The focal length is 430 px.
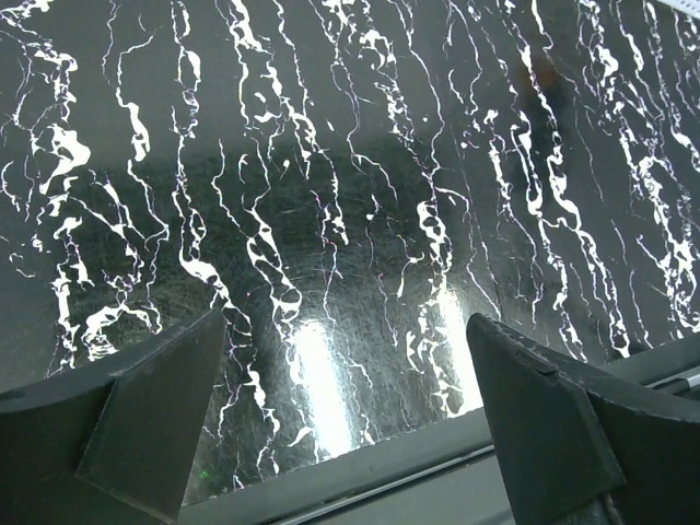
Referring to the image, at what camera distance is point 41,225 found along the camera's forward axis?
32.2 cm

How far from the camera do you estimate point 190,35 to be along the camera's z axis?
0.384 m

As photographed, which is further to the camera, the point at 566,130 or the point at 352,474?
the point at 566,130

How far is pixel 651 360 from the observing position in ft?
1.520

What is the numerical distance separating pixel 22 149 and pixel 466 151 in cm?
39.4

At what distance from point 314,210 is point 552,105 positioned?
317 mm

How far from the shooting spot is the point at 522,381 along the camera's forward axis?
105 millimetres

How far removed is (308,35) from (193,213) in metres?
0.214

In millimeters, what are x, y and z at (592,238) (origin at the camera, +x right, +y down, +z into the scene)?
(267, -30, 468)

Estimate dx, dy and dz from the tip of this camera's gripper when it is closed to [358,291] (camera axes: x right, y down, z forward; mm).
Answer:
(8, 3, 233)

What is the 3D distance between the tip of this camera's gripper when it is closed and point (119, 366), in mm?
76

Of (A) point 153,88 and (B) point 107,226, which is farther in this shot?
(A) point 153,88

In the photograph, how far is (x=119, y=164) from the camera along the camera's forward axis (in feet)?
1.135

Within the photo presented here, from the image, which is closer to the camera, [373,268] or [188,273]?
[188,273]

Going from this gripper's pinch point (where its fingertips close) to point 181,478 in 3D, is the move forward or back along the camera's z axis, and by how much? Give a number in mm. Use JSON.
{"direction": "back", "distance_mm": 37}

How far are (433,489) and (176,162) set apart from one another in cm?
35.6

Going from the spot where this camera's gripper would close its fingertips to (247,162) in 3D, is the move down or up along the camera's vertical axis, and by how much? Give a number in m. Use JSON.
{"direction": "up", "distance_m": 0.111}

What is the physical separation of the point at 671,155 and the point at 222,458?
2.006ft

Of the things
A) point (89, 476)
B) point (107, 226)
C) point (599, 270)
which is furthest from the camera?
point (599, 270)

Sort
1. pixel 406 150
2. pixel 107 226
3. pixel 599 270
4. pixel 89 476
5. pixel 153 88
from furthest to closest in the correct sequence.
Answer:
1. pixel 599 270
2. pixel 406 150
3. pixel 153 88
4. pixel 107 226
5. pixel 89 476

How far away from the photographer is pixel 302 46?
1.356 ft

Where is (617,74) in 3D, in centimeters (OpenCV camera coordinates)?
(33.4, -24.1, 53.0)

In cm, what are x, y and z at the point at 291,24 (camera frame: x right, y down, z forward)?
(-5.9, -23.7, 41.4)

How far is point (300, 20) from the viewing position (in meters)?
0.418

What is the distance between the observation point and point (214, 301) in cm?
34.7

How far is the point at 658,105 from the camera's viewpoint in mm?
540

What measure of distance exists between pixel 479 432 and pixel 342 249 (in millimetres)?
211
